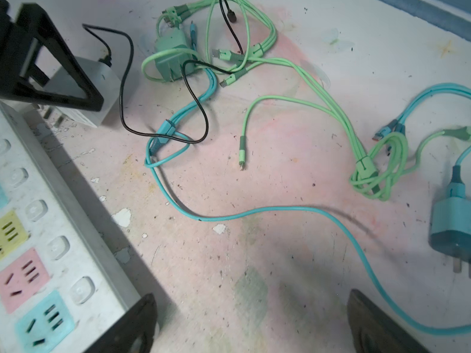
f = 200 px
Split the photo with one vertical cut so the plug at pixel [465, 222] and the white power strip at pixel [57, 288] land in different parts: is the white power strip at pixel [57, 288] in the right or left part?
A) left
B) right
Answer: A) left
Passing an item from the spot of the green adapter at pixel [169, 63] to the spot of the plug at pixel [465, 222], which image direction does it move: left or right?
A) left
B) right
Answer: B) right
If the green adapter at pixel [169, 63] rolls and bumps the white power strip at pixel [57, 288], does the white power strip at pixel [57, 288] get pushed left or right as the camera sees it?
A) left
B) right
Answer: A) left
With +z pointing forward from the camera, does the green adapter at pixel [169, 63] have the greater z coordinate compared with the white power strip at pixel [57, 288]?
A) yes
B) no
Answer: A) yes
